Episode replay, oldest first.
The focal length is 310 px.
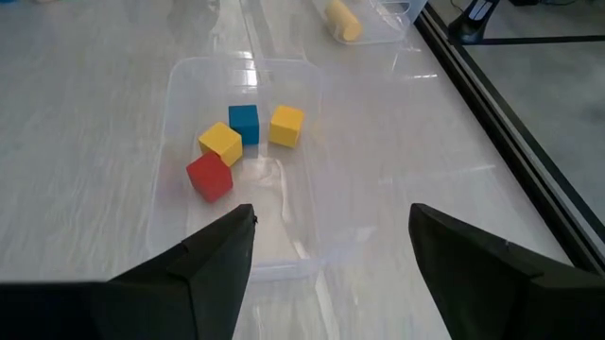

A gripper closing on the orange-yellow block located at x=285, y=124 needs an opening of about 3.1 cm.
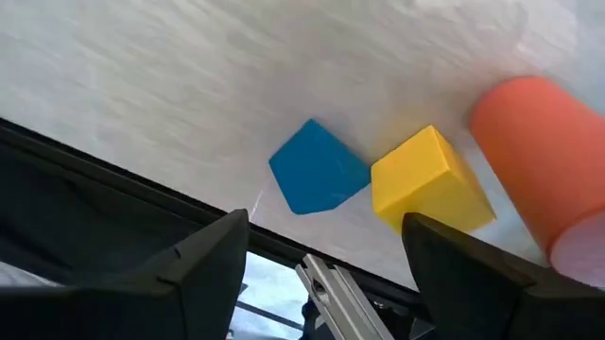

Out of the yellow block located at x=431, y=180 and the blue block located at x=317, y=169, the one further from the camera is the blue block.
